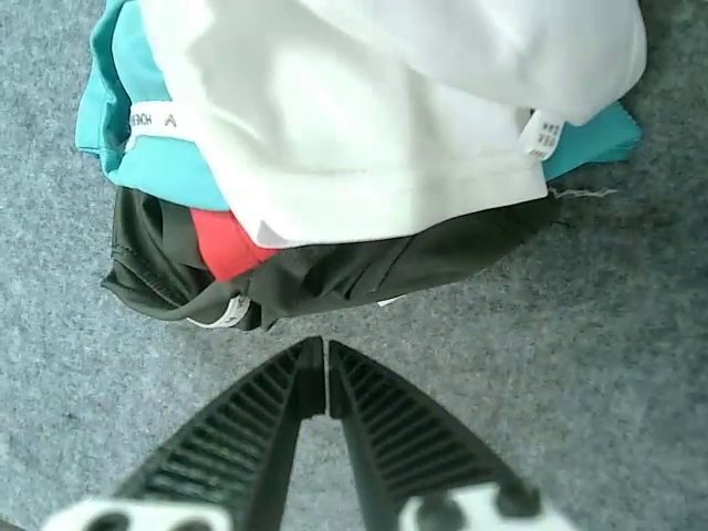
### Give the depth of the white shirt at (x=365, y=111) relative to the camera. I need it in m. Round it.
About 0.12 metres from the camera.

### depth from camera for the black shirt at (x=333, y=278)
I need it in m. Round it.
Roughly 0.21 metres from the viewpoint.

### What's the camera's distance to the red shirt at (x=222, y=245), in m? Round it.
It's 0.13 metres away.

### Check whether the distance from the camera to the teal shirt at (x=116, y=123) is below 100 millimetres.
no

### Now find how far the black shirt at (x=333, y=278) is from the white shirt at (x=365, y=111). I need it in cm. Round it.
Best guess: 10 centimetres.

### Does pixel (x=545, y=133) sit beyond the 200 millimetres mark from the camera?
no

